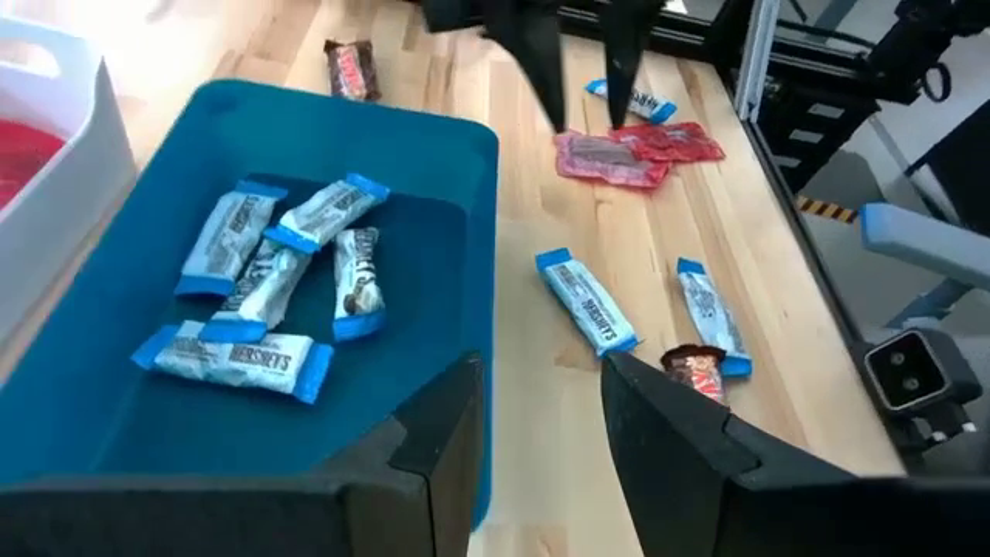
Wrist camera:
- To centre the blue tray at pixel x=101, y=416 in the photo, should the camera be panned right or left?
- Left.
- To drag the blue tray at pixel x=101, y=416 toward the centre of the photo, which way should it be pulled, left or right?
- Right.
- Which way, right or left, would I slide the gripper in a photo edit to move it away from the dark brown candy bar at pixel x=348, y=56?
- Right.
